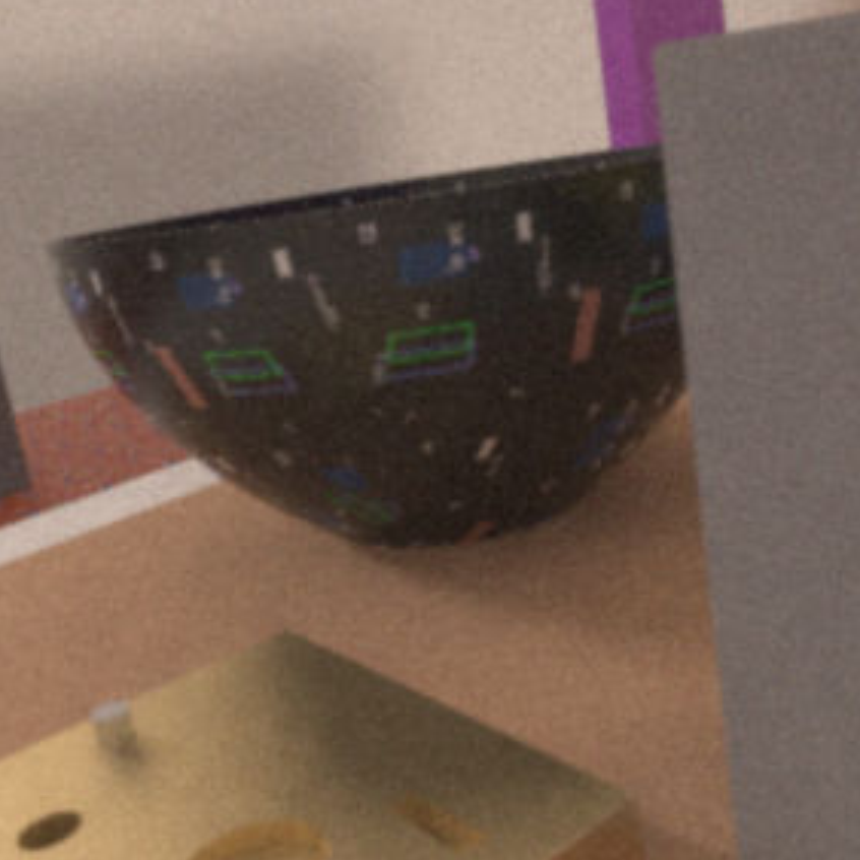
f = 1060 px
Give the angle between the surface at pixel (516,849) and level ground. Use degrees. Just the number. 0
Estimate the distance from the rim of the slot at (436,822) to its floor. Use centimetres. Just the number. 0.5
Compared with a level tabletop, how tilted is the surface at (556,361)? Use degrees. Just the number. 65
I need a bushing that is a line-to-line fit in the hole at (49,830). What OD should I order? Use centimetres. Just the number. 1.0
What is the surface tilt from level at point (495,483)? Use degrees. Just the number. 46
